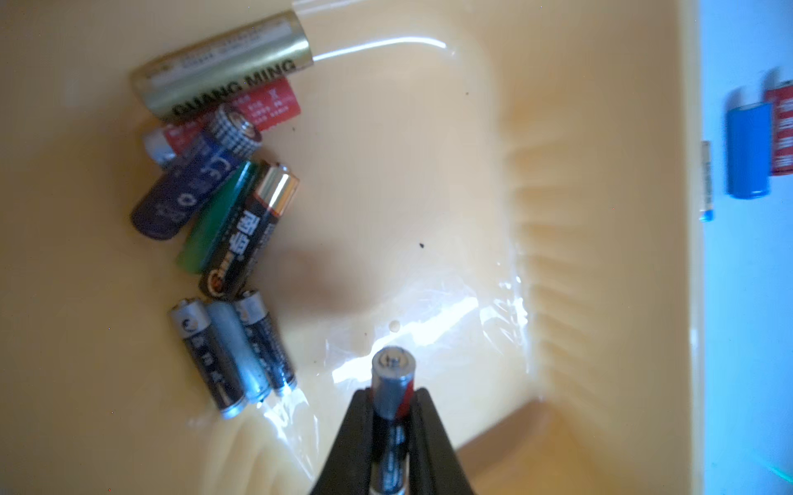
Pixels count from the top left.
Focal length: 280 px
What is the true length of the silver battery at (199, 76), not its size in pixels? 4.9 centimetres.
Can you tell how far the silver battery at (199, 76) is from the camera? 7.8 centimetres.
